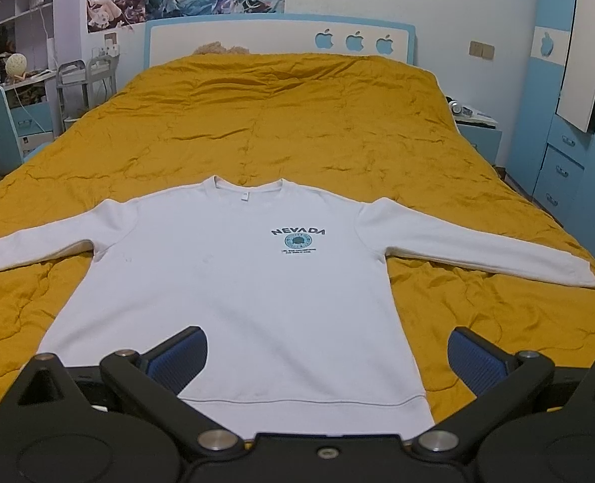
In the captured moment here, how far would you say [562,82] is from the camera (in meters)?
1.425

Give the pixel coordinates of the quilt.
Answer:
(477, 322)

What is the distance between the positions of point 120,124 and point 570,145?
6.593 feet

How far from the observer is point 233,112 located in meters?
1.352

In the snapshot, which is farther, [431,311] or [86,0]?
[86,0]

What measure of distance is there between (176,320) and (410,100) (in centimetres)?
145.2

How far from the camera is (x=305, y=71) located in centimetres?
158.4

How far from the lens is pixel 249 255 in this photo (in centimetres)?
56.4

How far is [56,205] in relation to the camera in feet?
2.280

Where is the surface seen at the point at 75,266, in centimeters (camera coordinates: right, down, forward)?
(-36.5, 3.9, 53.1)

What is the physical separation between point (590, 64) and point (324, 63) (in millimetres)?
1293

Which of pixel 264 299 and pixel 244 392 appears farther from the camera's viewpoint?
pixel 264 299

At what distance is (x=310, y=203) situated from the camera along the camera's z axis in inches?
28.41

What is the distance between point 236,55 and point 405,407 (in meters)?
1.692

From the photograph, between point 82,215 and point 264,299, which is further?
point 82,215

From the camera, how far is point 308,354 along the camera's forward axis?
0.391 meters

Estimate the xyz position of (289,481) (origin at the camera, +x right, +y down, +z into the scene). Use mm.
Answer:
(-2, 36, 47)

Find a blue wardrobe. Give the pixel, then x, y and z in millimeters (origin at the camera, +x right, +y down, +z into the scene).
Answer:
[577, 121], at (1323, -585, 1335)

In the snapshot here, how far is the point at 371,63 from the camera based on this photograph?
165.5 cm
